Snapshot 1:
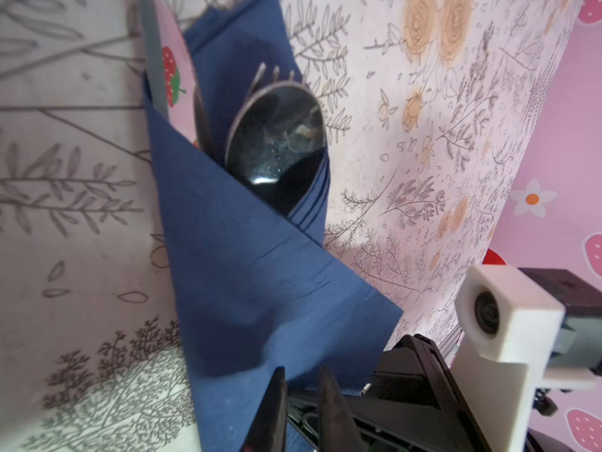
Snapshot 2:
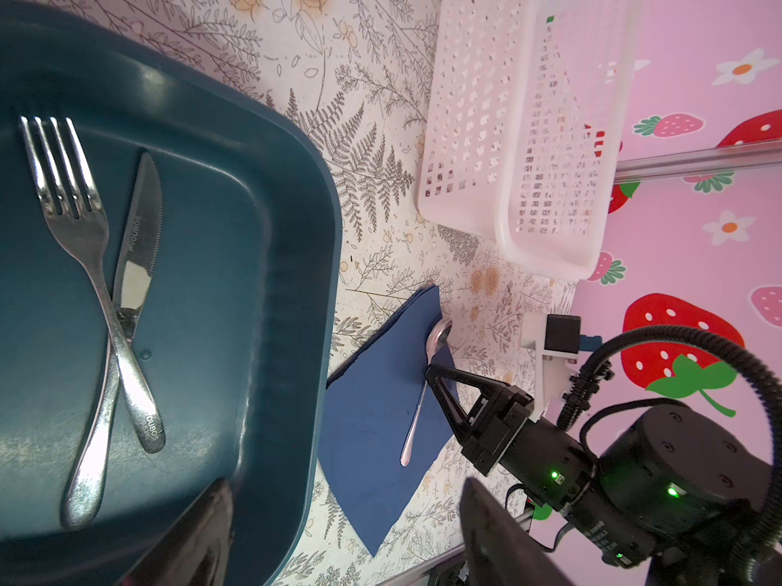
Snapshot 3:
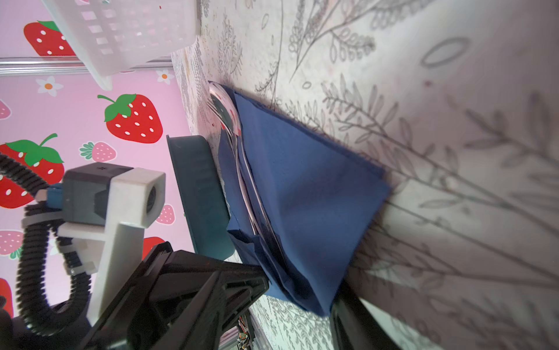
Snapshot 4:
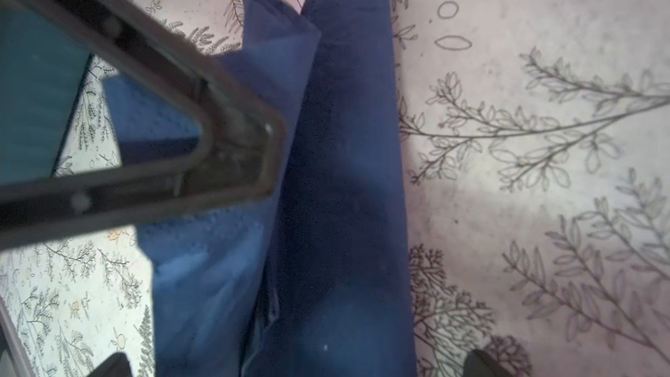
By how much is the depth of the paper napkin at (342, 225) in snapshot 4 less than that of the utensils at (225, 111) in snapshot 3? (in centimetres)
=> 4.6 centimetres
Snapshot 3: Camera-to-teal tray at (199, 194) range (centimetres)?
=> 32.5 centimetres
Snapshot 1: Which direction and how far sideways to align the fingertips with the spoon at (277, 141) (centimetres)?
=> 0.8 centimetres left
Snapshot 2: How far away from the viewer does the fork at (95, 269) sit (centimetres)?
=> 16.4 centimetres
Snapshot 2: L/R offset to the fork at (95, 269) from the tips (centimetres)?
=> 12.4 centimetres left
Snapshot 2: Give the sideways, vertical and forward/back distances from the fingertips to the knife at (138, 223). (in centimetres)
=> 10.8 centimetres left, 4.7 centimetres up, 11.3 centimetres forward
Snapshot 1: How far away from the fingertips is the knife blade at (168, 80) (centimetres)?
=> 9.7 centimetres
